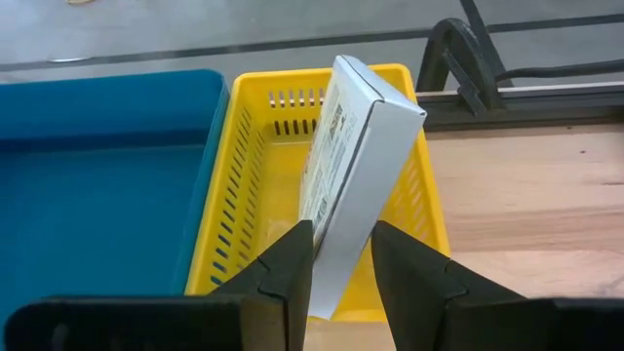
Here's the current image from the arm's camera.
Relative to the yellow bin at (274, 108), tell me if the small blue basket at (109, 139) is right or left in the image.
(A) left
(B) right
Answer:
A
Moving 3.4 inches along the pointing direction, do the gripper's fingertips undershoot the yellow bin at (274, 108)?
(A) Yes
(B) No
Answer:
A
